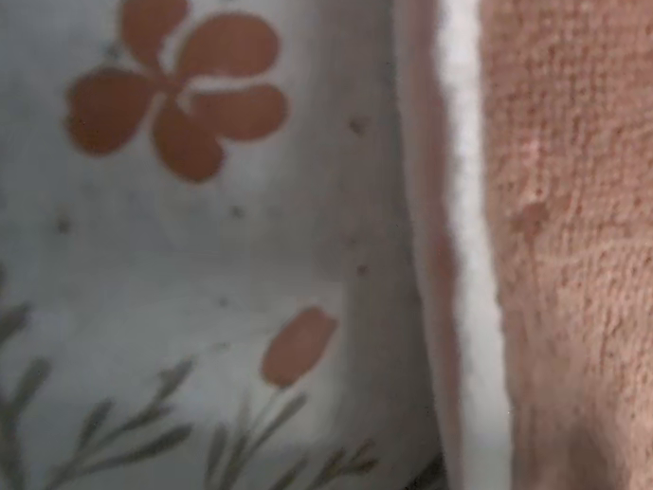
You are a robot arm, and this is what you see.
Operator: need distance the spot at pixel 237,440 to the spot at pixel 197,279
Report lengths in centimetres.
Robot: 1.9cm.
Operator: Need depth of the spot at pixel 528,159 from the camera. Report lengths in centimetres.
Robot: 6.8cm.
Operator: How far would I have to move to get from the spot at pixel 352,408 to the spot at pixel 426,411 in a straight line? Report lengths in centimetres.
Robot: 1.0cm.
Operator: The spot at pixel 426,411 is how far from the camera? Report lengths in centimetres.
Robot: 8.5cm.
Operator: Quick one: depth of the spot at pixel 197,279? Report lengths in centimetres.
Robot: 6.9cm.
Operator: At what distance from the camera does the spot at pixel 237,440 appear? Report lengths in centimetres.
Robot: 7.8cm.
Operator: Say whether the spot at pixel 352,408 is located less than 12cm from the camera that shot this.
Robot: Yes.
